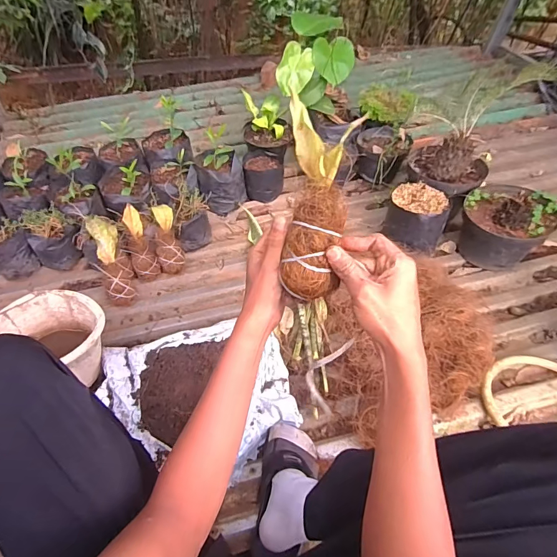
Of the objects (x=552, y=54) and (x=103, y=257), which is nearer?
(x=103, y=257)

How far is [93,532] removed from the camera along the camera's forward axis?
0.36 metres

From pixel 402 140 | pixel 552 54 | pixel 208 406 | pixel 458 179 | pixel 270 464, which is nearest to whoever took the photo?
pixel 208 406

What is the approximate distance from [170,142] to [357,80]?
3.350 feet

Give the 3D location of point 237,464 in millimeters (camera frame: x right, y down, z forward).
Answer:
(-82, 372, 742)

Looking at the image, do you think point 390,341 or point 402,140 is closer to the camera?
point 390,341

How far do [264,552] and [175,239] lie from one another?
0.77 meters

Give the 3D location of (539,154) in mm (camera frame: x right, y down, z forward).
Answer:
(909, -430, 1496)

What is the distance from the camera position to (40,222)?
1032 mm

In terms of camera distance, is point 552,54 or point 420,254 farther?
point 552,54

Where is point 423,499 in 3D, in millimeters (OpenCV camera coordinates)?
(131, 204, 358)

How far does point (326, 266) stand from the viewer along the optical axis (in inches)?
16.27

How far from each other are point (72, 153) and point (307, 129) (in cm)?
101.1

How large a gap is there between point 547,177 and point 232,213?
1055 millimetres

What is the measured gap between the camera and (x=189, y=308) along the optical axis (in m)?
1.03

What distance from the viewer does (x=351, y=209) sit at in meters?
1.29

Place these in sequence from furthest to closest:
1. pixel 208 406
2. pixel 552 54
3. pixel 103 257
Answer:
pixel 552 54 > pixel 103 257 > pixel 208 406

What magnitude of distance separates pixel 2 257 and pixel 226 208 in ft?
2.17

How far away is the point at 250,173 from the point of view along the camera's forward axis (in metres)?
1.25

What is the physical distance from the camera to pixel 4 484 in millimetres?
330

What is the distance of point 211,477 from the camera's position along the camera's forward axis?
0.41 m

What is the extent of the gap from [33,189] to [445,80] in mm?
1628

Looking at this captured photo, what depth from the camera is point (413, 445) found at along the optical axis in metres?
0.37
